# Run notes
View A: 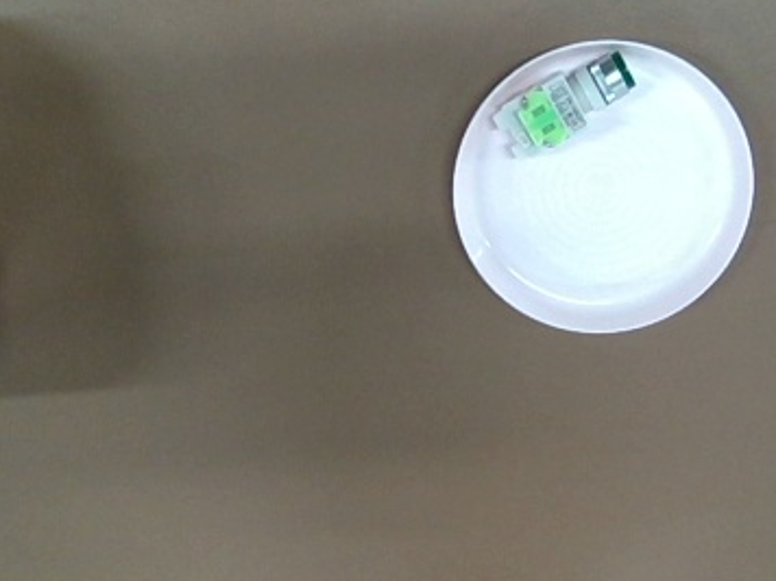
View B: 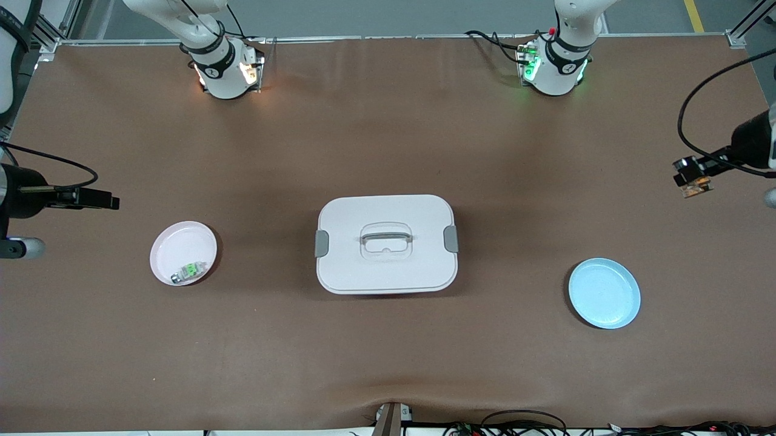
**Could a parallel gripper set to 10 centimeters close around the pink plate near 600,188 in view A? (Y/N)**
N.

